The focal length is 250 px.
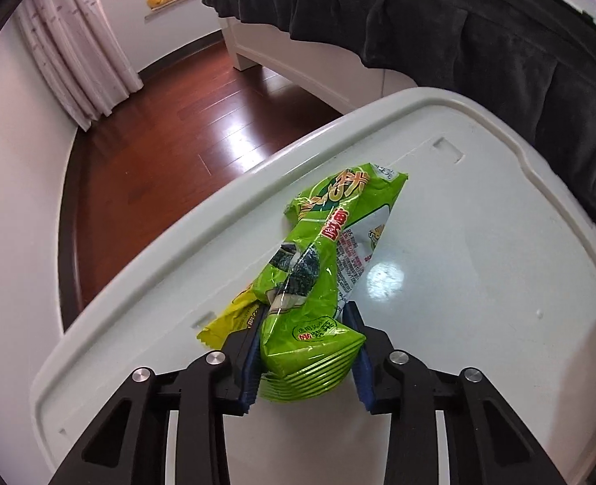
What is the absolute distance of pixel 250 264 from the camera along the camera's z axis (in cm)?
16.0

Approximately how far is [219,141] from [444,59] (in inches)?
28.29

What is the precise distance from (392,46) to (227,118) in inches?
27.39

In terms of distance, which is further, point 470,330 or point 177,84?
point 177,84

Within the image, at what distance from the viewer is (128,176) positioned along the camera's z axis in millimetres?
787

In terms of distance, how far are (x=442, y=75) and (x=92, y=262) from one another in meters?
1.02

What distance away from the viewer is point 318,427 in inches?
4.51

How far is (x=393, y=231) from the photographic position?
0.16 m

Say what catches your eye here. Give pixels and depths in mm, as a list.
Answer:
- crumpled green snack wrapper (327, 250): 102 mm
- white tabletop (492, 271): 136 mm

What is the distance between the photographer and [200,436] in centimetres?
4.3

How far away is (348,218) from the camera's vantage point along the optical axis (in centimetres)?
10.9

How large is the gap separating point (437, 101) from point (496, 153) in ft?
0.27

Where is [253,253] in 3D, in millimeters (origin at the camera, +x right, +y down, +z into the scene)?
(-29, 7, 163)

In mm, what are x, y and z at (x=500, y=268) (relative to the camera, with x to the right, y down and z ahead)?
(142, 17, 136)

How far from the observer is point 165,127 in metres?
0.88

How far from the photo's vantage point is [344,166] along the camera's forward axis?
0.599 feet

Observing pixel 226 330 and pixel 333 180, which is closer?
pixel 226 330

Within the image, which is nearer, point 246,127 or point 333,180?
point 333,180
